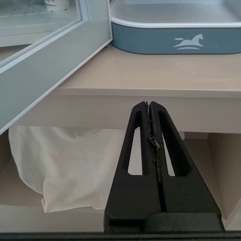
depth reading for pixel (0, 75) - 252 mm
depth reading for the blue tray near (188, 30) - 395 mm
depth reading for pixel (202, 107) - 366 mm
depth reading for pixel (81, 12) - 369 mm
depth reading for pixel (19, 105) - 284 mm
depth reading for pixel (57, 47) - 326 mm
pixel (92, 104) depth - 387 mm
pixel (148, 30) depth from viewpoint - 405 mm
